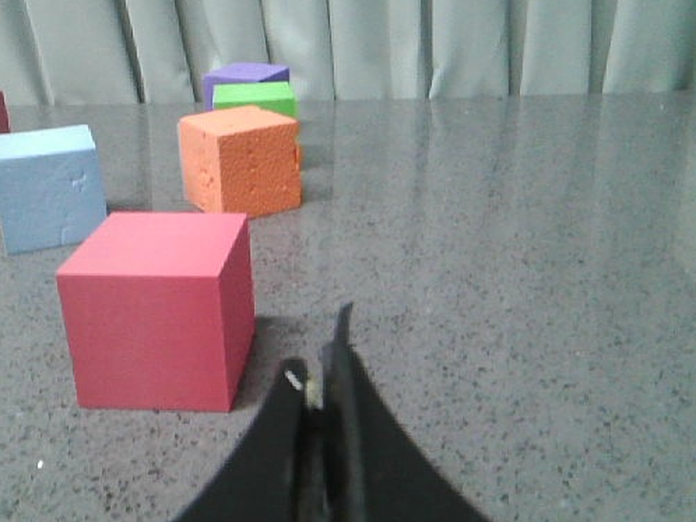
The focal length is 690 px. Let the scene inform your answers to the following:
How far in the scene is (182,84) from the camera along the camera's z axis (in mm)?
749

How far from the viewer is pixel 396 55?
2.467ft

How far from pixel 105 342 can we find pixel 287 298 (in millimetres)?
111

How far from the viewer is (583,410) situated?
275 mm

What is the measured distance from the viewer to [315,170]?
543 mm

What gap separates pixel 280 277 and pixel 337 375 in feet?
0.900

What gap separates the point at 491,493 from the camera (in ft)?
0.777

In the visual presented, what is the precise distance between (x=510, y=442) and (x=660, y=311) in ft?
0.426

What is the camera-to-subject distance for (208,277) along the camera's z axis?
24.8 centimetres

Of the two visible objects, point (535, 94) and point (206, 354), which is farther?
point (535, 94)

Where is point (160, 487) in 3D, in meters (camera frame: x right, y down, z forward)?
(-0.064, 0.077, 0.237)

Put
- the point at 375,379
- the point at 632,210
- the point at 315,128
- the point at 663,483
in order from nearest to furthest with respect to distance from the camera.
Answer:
the point at 663,483, the point at 375,379, the point at 632,210, the point at 315,128

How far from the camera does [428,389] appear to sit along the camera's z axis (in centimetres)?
28.6

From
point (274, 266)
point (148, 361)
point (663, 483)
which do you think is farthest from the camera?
point (274, 266)

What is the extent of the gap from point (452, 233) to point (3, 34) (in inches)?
22.71

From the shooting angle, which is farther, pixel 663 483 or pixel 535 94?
pixel 535 94

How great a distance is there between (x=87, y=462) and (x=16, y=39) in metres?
0.634

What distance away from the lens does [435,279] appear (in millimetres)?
373

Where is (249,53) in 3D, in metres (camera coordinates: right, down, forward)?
(-0.108, -0.226, 0.739)

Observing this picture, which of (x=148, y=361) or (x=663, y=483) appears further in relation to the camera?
(x=148, y=361)

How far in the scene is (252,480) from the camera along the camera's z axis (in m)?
0.079

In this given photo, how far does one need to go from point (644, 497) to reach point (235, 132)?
294 millimetres

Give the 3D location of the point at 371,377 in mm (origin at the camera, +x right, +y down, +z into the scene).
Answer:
(10, 49, 294)
